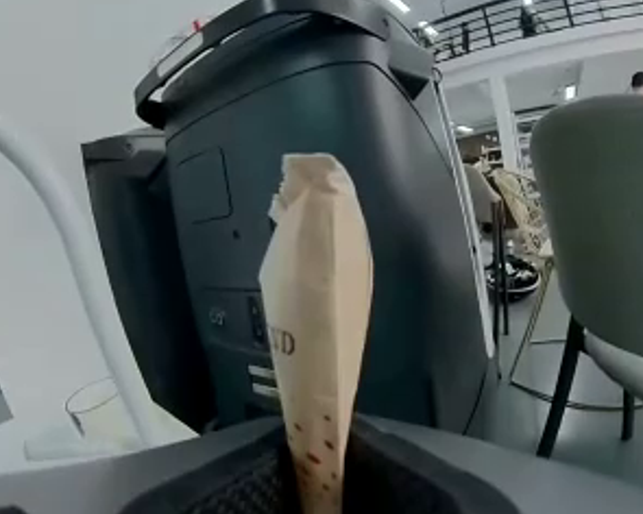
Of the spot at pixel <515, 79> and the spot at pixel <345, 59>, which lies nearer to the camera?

spot at pixel <345, 59>

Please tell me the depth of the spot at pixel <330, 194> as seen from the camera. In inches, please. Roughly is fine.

3

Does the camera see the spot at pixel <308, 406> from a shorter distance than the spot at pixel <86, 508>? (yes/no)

No

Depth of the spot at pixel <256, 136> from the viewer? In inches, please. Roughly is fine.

19

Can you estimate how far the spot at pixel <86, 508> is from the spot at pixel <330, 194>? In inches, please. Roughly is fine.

3

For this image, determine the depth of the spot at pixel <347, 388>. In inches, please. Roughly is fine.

3

